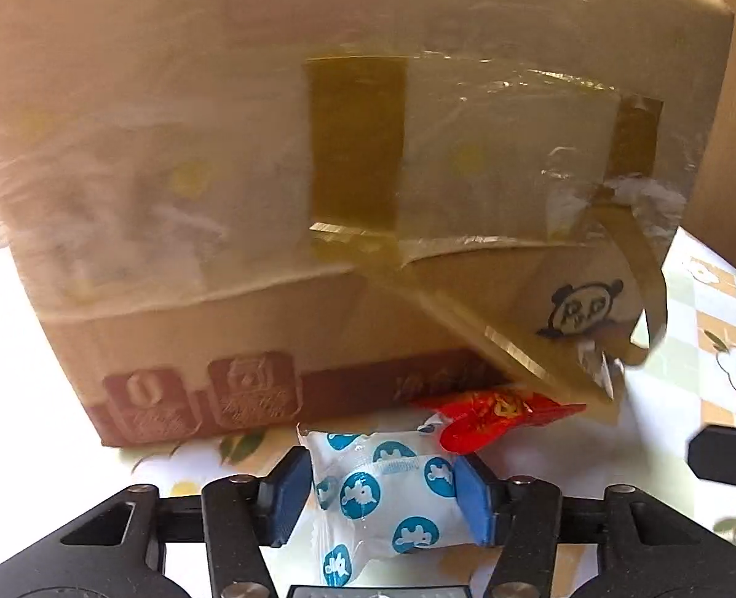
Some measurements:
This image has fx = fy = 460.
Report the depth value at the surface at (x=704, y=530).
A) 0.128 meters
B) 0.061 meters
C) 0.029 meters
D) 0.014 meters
B
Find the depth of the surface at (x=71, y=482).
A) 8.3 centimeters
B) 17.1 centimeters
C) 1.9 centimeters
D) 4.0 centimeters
B
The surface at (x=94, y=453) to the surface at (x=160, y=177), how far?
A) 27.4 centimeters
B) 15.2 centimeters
B
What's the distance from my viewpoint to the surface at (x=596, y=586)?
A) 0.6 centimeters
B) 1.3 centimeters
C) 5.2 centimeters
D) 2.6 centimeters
C
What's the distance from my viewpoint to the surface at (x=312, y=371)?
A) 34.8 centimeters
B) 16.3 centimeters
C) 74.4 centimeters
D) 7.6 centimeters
B
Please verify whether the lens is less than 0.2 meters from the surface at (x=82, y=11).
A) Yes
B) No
A
